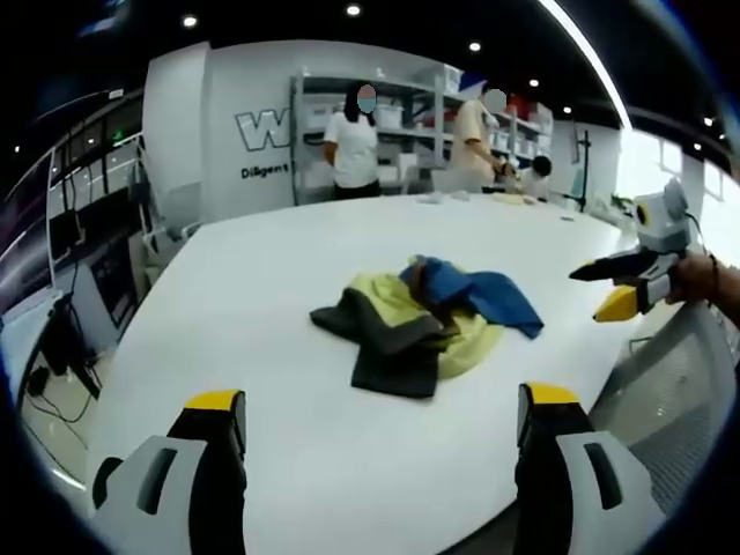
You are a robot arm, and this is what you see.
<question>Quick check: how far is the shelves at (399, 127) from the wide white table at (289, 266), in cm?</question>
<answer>227</answer>
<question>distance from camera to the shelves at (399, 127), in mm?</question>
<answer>2152</answer>
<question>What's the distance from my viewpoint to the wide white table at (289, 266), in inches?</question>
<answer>19</answer>
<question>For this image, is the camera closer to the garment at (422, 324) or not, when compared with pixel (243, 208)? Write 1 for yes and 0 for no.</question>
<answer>1</answer>
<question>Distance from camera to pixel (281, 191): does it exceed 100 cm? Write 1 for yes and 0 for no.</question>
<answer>1</answer>
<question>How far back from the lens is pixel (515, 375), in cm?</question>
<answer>23</answer>
